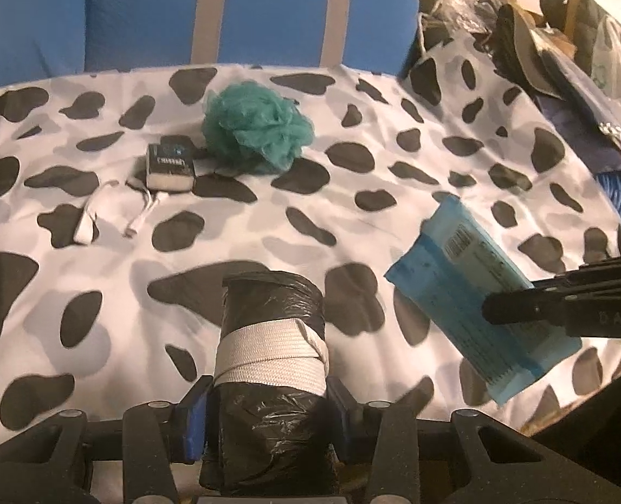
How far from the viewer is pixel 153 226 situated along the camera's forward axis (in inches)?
14.47

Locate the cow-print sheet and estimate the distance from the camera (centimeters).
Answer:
(2, 235), 28.7 centimeters

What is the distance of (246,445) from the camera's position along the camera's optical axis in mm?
110

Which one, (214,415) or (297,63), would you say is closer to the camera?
(214,415)

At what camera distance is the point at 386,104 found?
0.638 meters

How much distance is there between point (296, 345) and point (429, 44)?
762 mm

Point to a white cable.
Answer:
(84, 228)

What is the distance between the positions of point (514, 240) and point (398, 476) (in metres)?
0.527

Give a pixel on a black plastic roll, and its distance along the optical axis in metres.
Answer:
(270,366), 0.128 metres

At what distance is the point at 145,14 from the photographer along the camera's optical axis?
1.684 ft

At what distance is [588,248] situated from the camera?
20.49 inches

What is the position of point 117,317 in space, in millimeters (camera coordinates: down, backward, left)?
(47, -275, 144)

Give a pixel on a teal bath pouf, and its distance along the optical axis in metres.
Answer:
(254, 128), 0.424 metres

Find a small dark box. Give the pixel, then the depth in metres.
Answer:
(169, 166), 0.403 metres

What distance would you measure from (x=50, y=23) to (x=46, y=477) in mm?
664

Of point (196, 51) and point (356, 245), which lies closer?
point (356, 245)

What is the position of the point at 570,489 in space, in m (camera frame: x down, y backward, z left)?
(0.042, -0.054, -0.051)

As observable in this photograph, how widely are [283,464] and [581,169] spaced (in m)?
0.679

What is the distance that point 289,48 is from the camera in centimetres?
62.9

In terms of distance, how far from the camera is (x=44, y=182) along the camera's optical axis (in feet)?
1.182

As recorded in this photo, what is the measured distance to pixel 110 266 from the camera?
313 mm

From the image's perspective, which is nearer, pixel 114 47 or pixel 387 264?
pixel 387 264

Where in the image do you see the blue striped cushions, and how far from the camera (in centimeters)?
(219, 4), 54.6 centimeters
